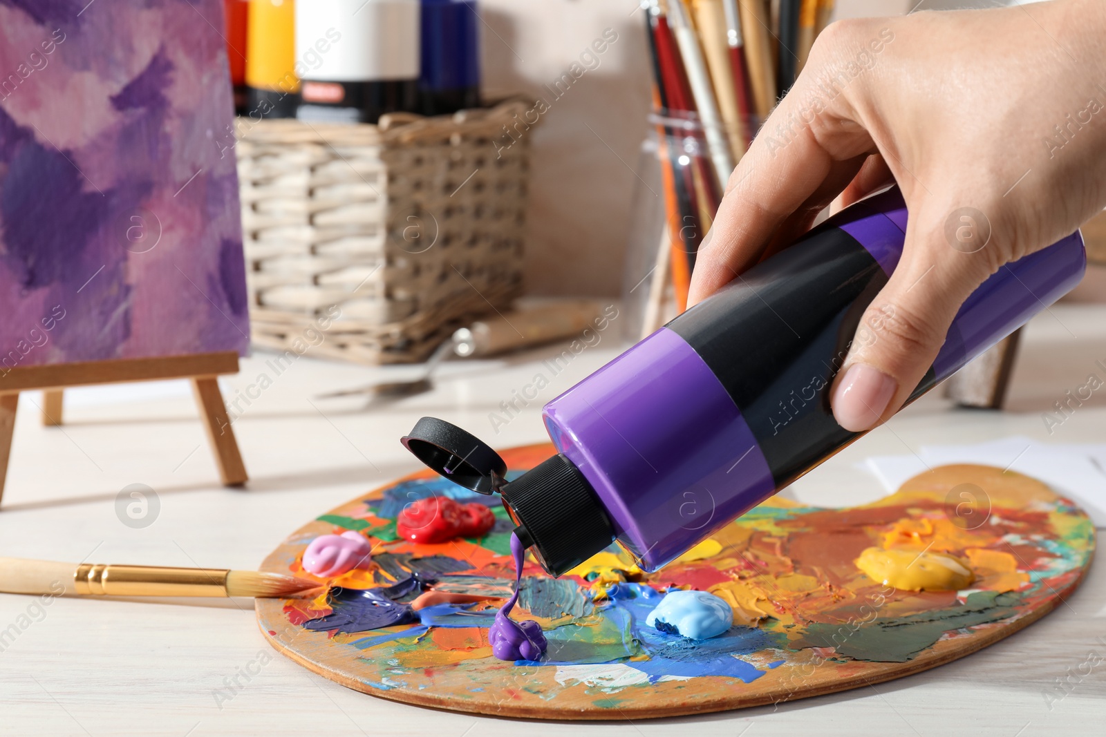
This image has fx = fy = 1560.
distance from camera to the jar of paintbrushes (cm): 67.4
Euclidean distance the wooden palette at [741, 565] to the wicker basket at [381, 228] (cm): 25.4
the black cap at [527, 497] distance to camera (cm): 45.3
